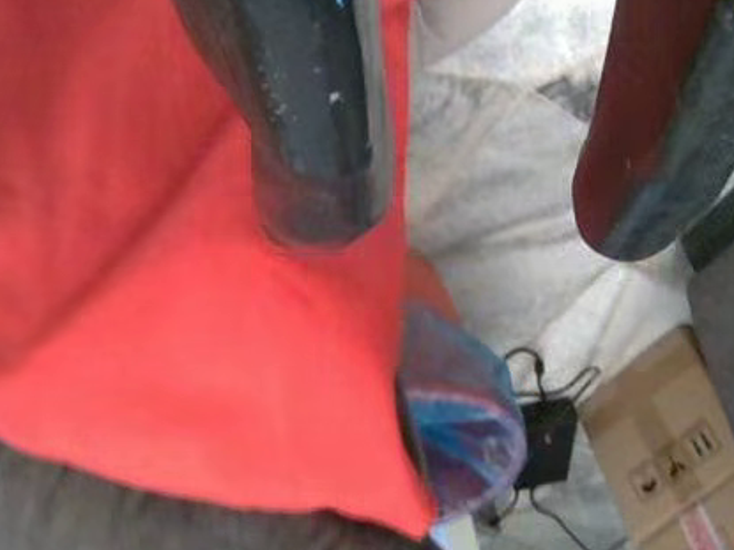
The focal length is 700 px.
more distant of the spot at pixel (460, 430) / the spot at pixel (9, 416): spot at pixel (460, 430)
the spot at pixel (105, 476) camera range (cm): 31
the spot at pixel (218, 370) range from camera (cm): 29
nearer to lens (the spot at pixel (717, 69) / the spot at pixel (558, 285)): spot at pixel (717, 69)
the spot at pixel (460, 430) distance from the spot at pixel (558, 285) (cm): 28
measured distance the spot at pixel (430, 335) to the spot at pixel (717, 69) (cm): 66
